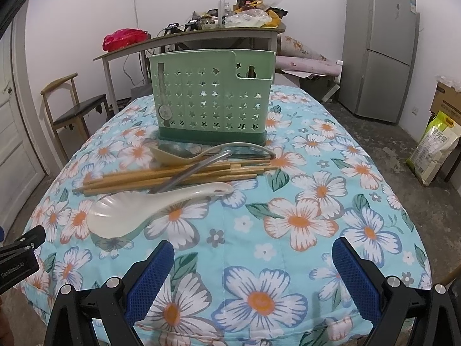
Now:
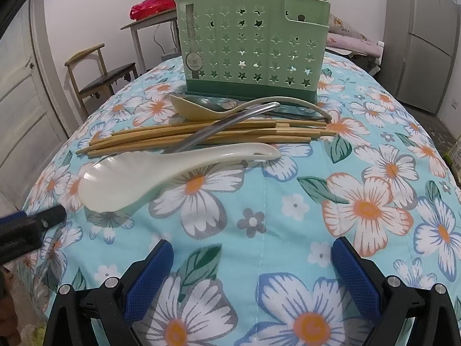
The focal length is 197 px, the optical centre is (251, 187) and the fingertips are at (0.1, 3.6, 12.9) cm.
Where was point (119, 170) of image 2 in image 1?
[117, 207]
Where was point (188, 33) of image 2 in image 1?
[159, 88]
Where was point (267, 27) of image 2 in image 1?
[222, 85]
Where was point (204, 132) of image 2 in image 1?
[178, 176]
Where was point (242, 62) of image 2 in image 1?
[203, 113]
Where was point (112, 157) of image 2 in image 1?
[109, 196]
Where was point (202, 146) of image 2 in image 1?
[177, 187]
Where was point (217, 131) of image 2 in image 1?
[188, 175]
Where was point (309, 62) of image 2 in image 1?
[256, 111]
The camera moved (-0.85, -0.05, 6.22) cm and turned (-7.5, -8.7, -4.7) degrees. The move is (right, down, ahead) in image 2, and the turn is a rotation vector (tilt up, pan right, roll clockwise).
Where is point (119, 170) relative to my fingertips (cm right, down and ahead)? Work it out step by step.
Same point in image 1: (117, 207)
Lens distortion: too large to triangulate
Depth by eye ≈ 14.1 cm
Right of the camera ≈ -11.4 cm
Down from the camera ≈ -1.4 cm
Offset = (right, down, depth) - fingertips = (-11.4, -1.4, 14.1) - (0.1, 3.6, 12.9) = (-11.5, -5.0, 1.2) cm
Between the fingers? no
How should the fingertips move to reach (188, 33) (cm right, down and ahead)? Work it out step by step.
Same point in image 1: (159, 88)
Lens distortion: too large to triangulate
Depth by eye ≈ 17.1 cm
Right of the camera ≈ -7.5 cm
Down from the camera ≈ -18.3 cm
Offset = (right, down, depth) - fingertips = (-7.5, -18.3, 17.1) - (0.1, 3.6, 12.9) = (-7.6, -21.9, 4.2) cm
Between the fingers? no
